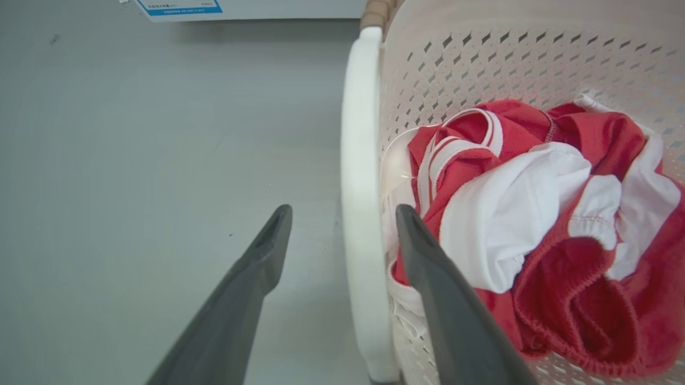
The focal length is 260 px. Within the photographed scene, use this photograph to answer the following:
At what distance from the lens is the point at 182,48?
266mm

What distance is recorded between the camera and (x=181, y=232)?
23.1cm

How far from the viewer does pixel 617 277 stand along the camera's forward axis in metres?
0.172

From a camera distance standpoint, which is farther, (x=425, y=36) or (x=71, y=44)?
(x=71, y=44)

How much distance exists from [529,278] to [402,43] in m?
0.158

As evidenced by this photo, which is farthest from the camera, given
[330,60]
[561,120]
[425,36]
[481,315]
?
[330,60]

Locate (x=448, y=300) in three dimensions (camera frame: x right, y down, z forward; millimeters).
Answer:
(28, 26, 70)

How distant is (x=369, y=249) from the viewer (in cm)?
7.7

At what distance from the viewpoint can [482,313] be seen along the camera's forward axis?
6.4 cm

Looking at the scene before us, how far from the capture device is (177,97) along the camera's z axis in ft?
0.841

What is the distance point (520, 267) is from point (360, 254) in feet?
0.394

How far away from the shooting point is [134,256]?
22.5cm

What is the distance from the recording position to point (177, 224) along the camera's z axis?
232mm

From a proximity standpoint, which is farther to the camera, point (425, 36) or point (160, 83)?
point (160, 83)

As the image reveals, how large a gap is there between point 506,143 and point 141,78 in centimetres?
34.7

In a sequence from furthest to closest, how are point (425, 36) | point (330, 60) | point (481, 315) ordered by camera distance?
point (330, 60) → point (425, 36) → point (481, 315)

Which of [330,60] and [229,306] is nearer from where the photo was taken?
[229,306]

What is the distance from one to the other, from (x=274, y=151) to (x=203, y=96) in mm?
95

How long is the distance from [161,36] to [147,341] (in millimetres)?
305

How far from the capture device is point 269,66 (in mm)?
267

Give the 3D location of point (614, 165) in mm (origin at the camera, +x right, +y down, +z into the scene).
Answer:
(216, -31, 197)

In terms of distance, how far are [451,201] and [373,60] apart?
3.82 inches

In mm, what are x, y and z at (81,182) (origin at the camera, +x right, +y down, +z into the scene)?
(-250, -21, 235)
